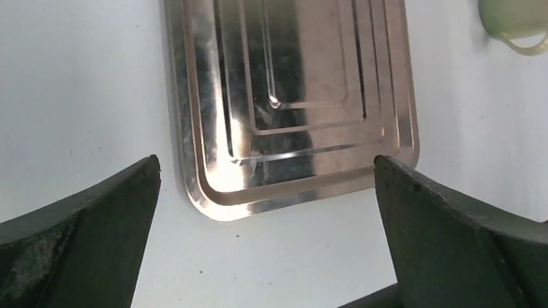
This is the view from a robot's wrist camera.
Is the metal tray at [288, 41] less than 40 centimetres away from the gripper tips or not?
Yep.

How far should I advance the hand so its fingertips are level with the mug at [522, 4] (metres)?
Around 0.305 metres to go.

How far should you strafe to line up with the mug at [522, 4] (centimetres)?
My estimate is 30.7 centimetres right.

